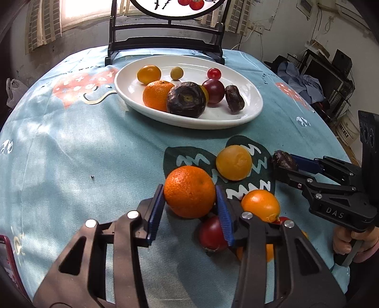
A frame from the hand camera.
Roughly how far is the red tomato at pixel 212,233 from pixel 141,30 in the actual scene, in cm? around 112.0 centimetres
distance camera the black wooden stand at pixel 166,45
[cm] around 36.4 centimetres
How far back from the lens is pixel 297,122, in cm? around 24.9 centimetres
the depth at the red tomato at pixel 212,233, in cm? around 9.5 centimetres
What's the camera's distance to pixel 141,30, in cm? around 69.9 centimetres
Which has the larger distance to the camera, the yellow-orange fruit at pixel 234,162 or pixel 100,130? pixel 100,130
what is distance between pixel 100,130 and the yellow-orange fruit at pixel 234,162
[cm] around 16.3 centimetres
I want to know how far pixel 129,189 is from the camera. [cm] around 12.6 centimetres
